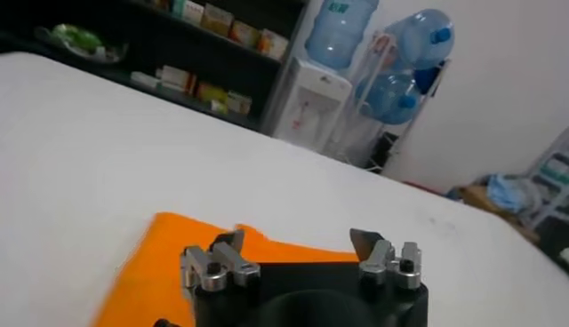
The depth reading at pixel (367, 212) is 0.524 meters.
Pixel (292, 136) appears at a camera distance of 1.609 meters.
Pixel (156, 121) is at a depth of 0.506 meters.
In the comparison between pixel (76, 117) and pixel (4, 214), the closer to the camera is pixel (4, 214).
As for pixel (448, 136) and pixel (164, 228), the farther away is pixel (448, 136).
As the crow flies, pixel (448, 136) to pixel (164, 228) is 2.226 meters.
